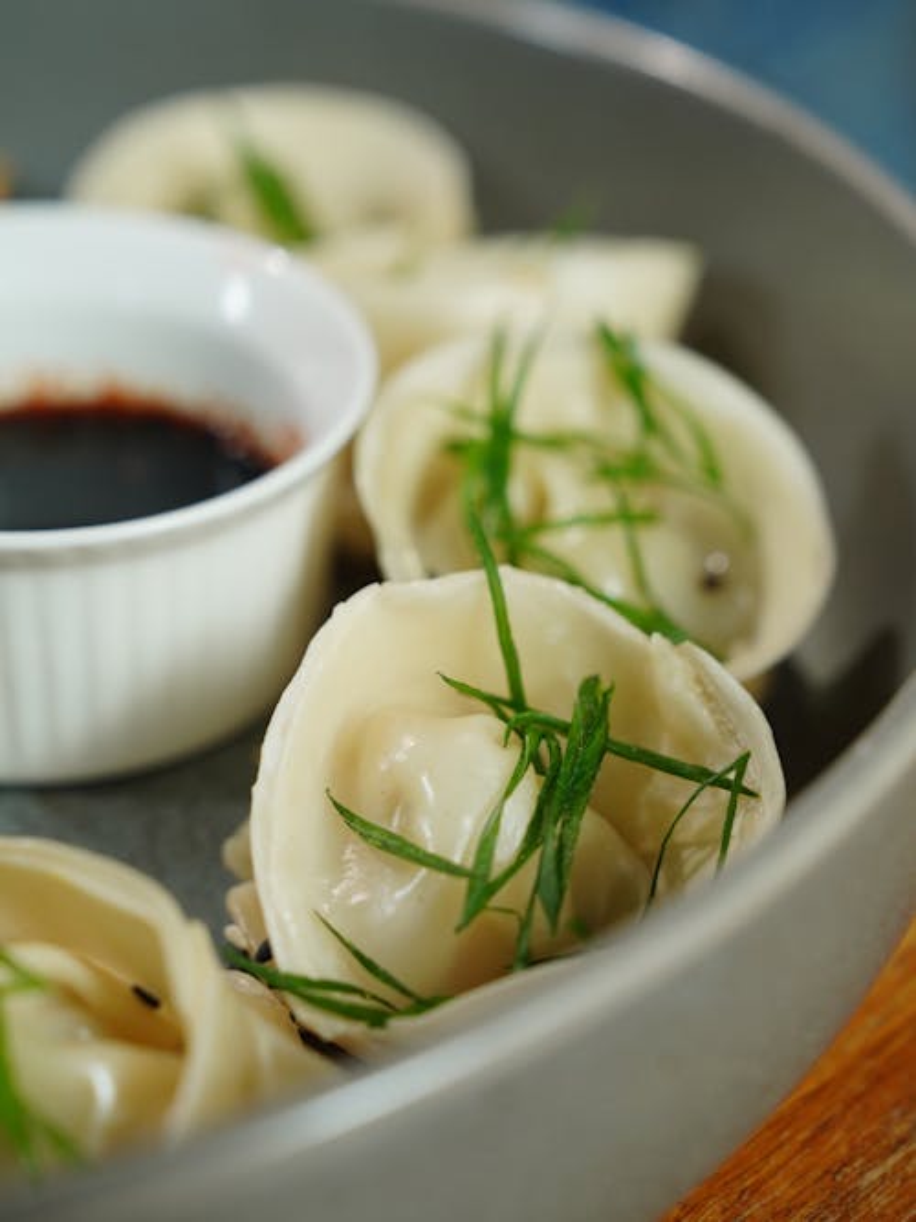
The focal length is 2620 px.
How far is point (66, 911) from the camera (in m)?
0.231
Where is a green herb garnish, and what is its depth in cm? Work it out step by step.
Pixel: (559, 788)
Edge pixels: (512, 964), (585, 678)
Size in pixels = √((585 - 512)² + (964 - 678)²) = 295 px
True size ≈ 2.7 cm
Depth = focal length × true size / size in pixels = 2620 × 2.7 / 295 = 24.0 cm
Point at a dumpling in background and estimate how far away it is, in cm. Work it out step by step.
Pixel: (605, 484)
Edge pixels: (370, 414), (832, 554)
Size in pixels = √((832 - 370)² + (554 - 414)²) = 483 px
True size ≈ 5.4 cm
Depth = focal length × true size / size in pixels = 2620 × 5.4 / 483 = 29.3 cm
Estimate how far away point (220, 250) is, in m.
0.315
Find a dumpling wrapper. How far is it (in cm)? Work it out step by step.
Pixel: (460, 774)
Edge pixels: (240, 856), (746, 697)
Size in pixels = √((746 - 240)² + (856 - 697)²) = 530 px
True size ≈ 4.9 cm
Depth = focal length × true size / size in pixels = 2620 × 4.9 / 530 = 24.2 cm
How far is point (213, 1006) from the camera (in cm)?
21.7
